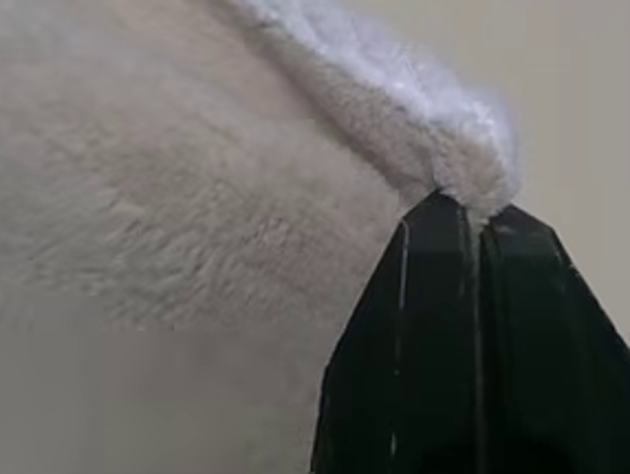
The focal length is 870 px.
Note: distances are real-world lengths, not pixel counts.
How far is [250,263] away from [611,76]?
0.494ft

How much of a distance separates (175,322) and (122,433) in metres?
0.032

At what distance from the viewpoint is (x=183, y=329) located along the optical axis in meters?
0.169

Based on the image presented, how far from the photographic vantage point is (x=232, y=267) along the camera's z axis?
0.169m

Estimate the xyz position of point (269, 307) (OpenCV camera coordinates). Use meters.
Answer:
(-0.008, 0.013, 0.169)

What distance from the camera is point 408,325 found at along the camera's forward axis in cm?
9.6

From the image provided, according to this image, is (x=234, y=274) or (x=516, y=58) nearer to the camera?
(x=234, y=274)

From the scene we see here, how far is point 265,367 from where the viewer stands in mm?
170

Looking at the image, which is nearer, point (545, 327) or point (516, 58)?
point (545, 327)

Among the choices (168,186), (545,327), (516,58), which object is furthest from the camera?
(516,58)

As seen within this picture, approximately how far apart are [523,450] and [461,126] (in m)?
0.060

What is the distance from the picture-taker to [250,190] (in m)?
0.167

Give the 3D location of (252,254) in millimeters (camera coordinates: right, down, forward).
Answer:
(-12, 3, 168)

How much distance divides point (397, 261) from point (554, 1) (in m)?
0.184

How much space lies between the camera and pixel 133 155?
0.549 feet

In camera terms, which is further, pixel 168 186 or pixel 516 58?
pixel 516 58

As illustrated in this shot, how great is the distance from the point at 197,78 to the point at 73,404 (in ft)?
0.234

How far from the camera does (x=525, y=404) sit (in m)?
0.083

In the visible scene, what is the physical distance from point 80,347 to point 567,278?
4.13 inches

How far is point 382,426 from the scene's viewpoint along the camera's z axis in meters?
0.084

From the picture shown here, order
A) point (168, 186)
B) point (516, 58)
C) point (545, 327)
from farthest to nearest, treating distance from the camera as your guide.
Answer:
1. point (516, 58)
2. point (168, 186)
3. point (545, 327)

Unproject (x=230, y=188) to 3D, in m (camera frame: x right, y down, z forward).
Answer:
(-0.016, -0.009, 0.167)

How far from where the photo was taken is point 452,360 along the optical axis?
0.090 meters
